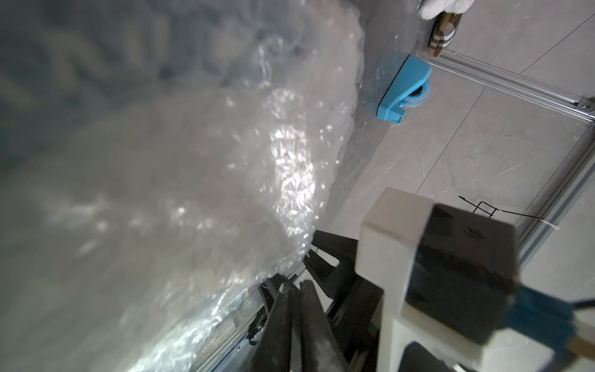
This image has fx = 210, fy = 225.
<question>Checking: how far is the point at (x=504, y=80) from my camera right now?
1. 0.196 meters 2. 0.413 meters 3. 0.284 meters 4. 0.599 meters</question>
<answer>4. 0.599 meters</answer>
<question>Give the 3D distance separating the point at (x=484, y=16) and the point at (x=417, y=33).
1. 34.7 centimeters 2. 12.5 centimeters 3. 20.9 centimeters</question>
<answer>1. 34.7 centimeters</answer>
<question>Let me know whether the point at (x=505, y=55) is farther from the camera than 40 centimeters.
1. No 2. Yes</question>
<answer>2. Yes</answer>
